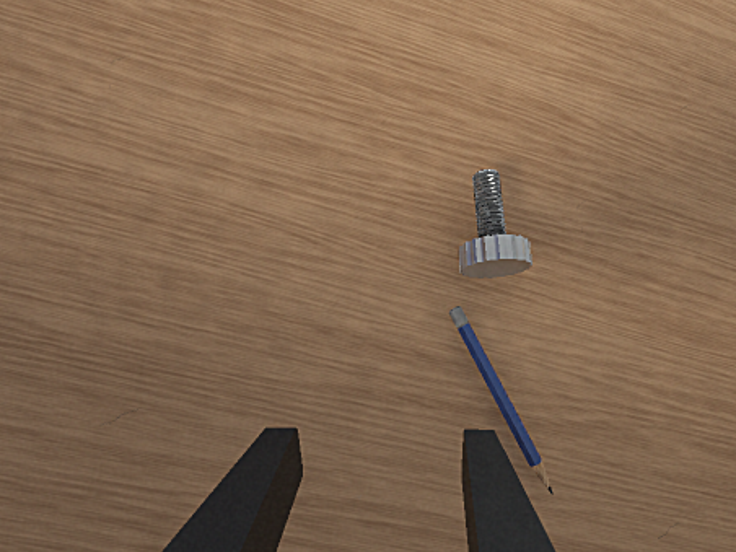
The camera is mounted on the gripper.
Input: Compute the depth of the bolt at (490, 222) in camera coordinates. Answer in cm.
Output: About 21.2 cm from the camera.
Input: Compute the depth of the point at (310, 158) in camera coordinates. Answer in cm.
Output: About 24.2 cm from the camera.
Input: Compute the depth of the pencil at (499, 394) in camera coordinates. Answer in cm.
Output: About 20.6 cm from the camera.
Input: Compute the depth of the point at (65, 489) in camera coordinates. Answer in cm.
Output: About 19.2 cm from the camera.
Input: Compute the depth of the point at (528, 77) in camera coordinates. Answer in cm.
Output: About 27.1 cm from the camera.
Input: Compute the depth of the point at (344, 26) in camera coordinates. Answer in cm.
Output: About 26.9 cm from the camera.
